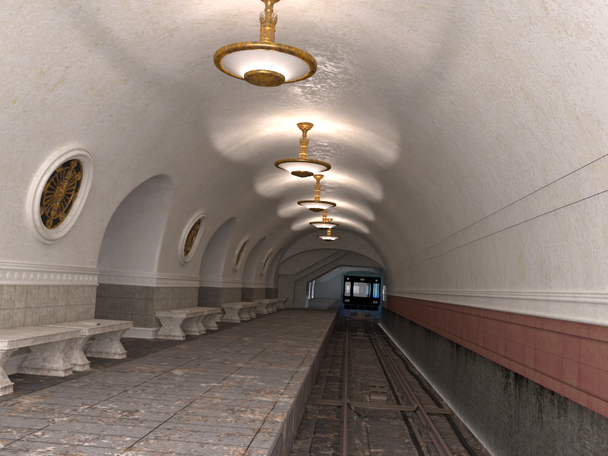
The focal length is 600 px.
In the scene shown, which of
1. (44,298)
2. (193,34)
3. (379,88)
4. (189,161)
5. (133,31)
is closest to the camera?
(133,31)

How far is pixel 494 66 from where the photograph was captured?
5340mm

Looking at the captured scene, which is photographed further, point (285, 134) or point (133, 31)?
point (285, 134)

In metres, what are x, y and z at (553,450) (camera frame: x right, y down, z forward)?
(2.42, 2.16, 5.87)

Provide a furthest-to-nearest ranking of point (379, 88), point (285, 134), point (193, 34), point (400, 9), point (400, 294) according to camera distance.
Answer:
1. point (400, 294)
2. point (285, 134)
3. point (379, 88)
4. point (193, 34)
5. point (400, 9)

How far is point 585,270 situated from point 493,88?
1.86 meters

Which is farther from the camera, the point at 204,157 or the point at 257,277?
the point at 257,277

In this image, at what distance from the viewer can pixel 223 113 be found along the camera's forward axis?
9378 millimetres

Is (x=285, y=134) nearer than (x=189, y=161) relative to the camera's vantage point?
No

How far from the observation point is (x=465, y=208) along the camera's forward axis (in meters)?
9.05

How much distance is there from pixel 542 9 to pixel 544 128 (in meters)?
1.28

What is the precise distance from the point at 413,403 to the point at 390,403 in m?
1.16

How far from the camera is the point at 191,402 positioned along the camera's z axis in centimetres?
559

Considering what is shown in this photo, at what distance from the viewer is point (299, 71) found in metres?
5.85

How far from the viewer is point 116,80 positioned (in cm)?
674

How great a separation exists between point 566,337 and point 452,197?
4.29m

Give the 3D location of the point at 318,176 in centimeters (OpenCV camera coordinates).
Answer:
(37, -130, 1546)

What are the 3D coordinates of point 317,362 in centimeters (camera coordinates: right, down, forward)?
(26, 248, 1114)

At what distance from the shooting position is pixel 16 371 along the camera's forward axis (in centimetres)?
662

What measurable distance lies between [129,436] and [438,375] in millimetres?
10043

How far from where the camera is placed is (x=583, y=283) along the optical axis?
5.08 meters

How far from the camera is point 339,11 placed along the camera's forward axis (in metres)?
6.21

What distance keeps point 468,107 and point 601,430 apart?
341cm
